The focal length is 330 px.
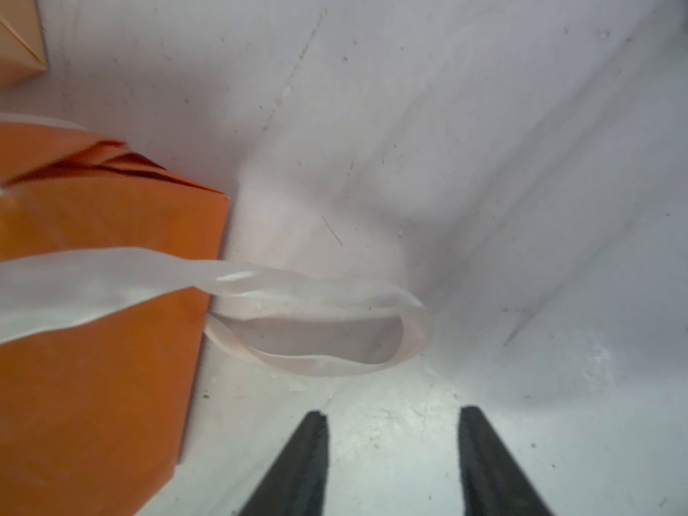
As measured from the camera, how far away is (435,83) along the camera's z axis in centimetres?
12.6

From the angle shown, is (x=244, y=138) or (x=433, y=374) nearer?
(x=433, y=374)

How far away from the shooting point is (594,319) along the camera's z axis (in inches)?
4.47

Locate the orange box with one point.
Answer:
(67, 337)

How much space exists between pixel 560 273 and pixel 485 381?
0.050m

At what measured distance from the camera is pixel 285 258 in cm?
15.7

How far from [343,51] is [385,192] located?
0.193 feet

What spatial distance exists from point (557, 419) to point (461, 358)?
0.041 m

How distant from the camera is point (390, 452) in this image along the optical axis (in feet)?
0.484

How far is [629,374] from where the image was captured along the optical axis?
0.111 m

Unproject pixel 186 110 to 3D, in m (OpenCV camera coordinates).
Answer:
(-0.074, -0.067, 0.169)

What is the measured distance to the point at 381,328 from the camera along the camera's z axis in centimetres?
14.4

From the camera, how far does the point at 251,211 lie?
0.162 meters

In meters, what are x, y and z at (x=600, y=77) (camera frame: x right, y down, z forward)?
(0.093, -0.061, 0.105)

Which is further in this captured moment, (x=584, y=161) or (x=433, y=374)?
(x=433, y=374)

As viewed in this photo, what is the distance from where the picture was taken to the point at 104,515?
6.02 inches

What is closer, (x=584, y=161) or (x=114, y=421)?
(x=584, y=161)

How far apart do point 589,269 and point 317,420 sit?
106 mm
